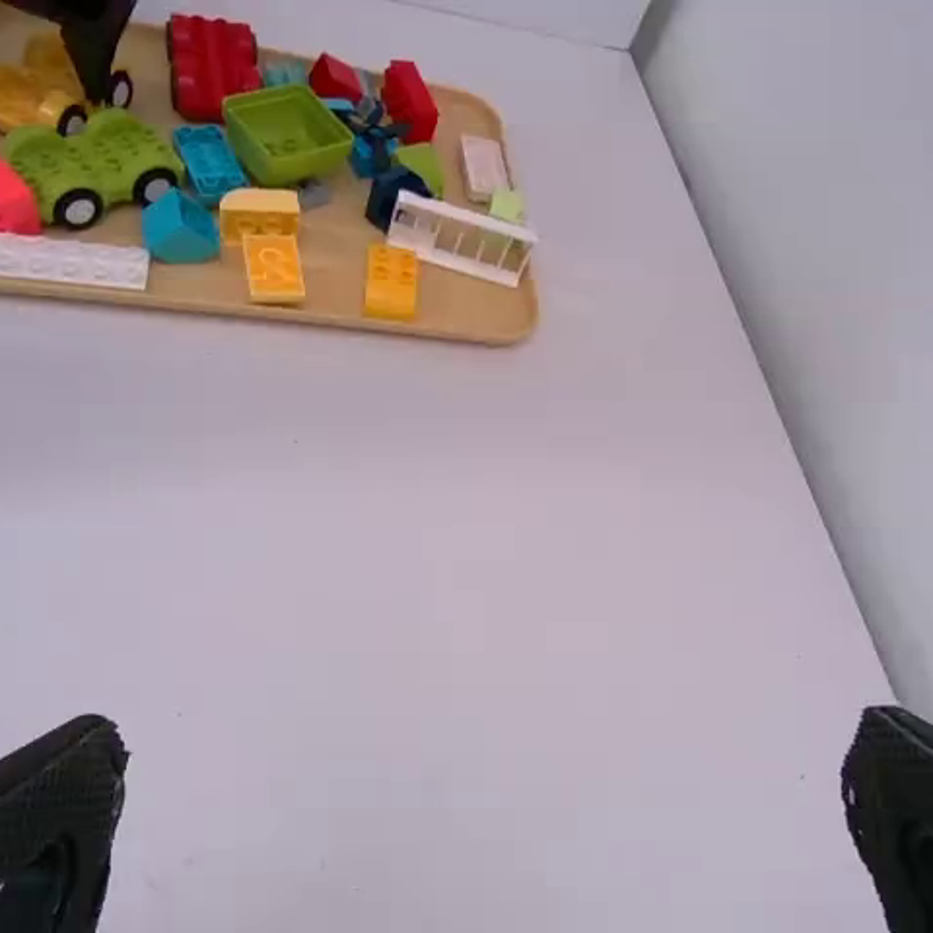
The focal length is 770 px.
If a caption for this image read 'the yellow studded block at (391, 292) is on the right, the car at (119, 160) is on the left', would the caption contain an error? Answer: no
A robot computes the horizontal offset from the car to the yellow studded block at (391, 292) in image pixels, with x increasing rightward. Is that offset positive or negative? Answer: positive
